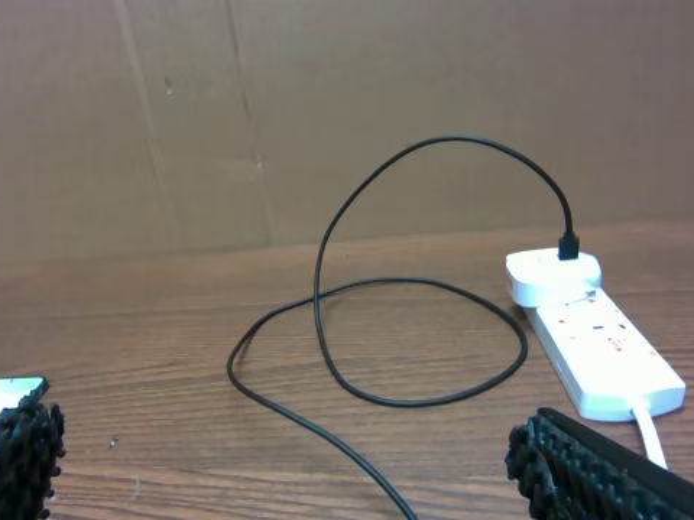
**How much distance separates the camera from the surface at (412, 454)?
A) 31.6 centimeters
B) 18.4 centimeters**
A) 31.6 centimeters

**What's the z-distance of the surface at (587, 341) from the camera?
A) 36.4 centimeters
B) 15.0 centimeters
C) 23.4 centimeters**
A) 36.4 centimeters

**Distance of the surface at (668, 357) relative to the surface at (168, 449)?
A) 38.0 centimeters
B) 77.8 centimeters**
A) 38.0 centimeters

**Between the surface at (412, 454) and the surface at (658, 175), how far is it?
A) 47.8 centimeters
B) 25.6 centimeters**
A) 47.8 centimeters

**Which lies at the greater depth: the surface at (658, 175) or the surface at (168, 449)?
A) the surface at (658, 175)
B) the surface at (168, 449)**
A) the surface at (658, 175)

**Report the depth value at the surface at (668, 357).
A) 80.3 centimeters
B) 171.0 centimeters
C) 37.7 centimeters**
C) 37.7 centimeters

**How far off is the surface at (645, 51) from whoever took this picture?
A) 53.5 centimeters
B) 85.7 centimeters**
A) 53.5 centimeters

